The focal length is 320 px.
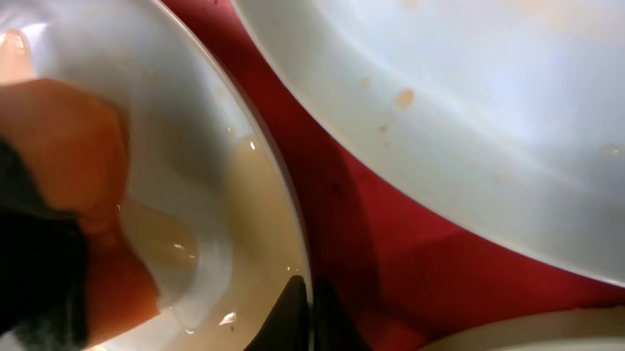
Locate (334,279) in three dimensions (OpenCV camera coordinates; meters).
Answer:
(0.008, 0.032, 0.097)

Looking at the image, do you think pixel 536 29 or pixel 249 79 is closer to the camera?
pixel 536 29

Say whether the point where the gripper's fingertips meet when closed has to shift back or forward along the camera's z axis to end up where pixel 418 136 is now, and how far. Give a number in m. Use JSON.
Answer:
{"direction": "back", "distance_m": 0.017}

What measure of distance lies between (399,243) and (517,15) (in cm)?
5.9

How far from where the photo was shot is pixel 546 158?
0.069 metres

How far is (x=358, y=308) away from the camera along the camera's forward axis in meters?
0.096

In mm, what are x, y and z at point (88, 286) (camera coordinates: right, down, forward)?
(-74, 38, 105)

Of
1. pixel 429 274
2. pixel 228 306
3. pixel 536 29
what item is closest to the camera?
pixel 536 29

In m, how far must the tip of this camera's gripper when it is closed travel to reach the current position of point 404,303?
0.028

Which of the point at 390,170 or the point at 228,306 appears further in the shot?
the point at 228,306

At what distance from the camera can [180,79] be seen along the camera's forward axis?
0.300 feet

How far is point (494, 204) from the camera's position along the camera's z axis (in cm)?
7.4

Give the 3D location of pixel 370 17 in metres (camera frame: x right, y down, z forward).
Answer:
(0.014, -0.037, 0.074)

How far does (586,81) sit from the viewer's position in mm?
63

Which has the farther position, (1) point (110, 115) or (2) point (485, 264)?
(1) point (110, 115)

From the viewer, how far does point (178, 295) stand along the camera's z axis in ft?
0.370

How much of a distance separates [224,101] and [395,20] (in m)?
0.049

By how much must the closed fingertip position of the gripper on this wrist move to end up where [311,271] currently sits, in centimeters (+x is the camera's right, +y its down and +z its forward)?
(0.1, -0.6, 0.0)

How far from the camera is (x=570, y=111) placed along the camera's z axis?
0.065m

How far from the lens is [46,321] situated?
0.324 ft

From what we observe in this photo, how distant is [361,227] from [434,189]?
0.076 feet

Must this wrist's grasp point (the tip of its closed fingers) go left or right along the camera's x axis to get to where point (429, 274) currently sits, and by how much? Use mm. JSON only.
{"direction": "right", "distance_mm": 33}

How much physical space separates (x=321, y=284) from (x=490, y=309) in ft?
0.149

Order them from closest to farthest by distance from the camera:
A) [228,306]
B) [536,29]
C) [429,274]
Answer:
[536,29] → [429,274] → [228,306]

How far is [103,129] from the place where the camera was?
0.103 meters

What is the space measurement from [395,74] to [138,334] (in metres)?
0.134

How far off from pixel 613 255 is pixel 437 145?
0.143 feet
